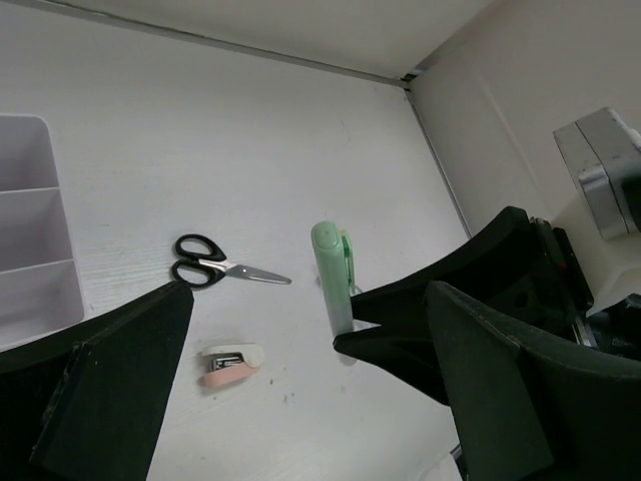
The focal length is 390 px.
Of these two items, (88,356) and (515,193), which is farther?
(515,193)

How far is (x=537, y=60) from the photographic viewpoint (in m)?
0.78

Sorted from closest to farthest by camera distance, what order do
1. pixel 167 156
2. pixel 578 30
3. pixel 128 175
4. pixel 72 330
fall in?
pixel 72 330 → pixel 128 175 → pixel 167 156 → pixel 578 30

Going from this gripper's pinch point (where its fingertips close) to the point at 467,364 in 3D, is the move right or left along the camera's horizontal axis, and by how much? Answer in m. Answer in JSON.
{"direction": "right", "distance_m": 0.046}

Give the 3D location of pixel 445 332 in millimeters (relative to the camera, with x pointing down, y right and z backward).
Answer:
(28, 40, -129)

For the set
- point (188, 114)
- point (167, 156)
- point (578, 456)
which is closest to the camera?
point (578, 456)

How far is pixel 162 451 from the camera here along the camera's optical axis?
0.37 meters

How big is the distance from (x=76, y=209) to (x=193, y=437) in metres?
0.26

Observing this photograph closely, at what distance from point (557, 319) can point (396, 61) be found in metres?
0.82

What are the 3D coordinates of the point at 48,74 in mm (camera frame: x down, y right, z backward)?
(-189, -302, -426)

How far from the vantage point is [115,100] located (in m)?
0.46

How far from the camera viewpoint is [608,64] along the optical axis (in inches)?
27.36

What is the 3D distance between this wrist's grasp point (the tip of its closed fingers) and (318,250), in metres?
0.04

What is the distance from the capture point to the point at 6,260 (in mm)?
343

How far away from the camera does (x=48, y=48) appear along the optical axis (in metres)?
0.44

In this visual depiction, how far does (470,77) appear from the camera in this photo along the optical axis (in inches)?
35.11

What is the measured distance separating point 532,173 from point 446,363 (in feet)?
2.67

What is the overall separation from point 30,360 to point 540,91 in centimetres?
92.9

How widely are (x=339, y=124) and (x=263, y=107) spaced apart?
0.16 metres

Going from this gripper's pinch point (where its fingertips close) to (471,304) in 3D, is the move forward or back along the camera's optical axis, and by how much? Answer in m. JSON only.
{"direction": "back", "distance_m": 0.035}

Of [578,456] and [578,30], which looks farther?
[578,30]

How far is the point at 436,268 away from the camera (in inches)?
8.77

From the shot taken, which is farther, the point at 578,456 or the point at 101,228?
the point at 101,228

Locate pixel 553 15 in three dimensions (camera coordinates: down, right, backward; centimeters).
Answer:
(-44.4, 44.3, -74.6)

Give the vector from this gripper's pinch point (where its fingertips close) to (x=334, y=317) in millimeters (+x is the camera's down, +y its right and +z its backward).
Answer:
(23, 12, -70)

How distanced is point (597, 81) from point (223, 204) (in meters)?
0.71

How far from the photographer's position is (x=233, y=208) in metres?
0.51
